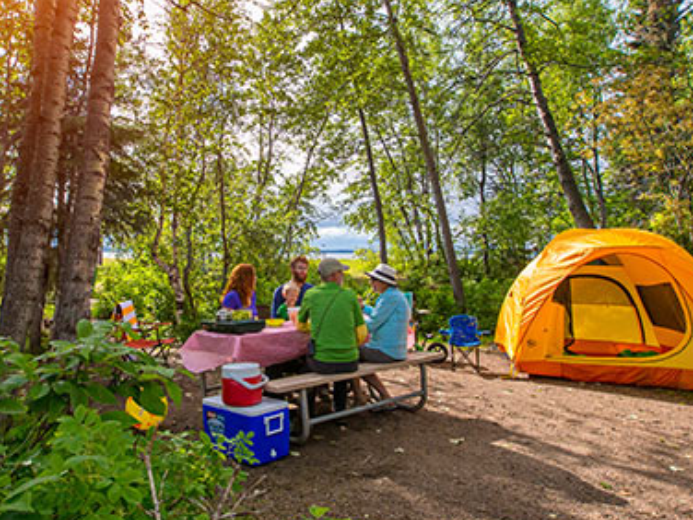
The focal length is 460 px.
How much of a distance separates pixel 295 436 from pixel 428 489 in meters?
1.56

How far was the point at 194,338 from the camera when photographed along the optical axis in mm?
4705

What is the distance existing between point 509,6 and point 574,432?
10.4 m

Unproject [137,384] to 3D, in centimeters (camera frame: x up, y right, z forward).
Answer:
(-34, -58, 119)

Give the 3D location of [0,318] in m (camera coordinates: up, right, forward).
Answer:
(-0.48, -2.86, 3.37)

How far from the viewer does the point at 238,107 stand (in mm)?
13486

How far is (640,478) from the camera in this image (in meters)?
4.24

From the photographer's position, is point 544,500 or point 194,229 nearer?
point 544,500

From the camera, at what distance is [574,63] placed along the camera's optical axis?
12.1 metres

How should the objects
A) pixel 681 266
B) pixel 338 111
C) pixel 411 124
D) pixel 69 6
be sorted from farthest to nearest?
pixel 411 124 → pixel 338 111 → pixel 681 266 → pixel 69 6

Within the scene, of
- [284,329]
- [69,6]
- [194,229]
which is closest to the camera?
[69,6]

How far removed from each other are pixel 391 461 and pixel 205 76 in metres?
8.30

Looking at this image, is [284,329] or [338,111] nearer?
[284,329]

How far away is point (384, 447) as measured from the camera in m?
4.56

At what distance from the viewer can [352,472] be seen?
3.92m

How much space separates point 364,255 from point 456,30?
395 inches

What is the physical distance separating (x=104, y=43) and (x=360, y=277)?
57.2ft

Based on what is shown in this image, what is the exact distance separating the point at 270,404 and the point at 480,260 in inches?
677

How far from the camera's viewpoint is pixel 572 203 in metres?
11.2

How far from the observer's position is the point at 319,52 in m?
14.9

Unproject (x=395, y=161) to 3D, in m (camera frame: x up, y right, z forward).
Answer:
(4.70, 2.07, 23.17)

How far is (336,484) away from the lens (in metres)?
3.67
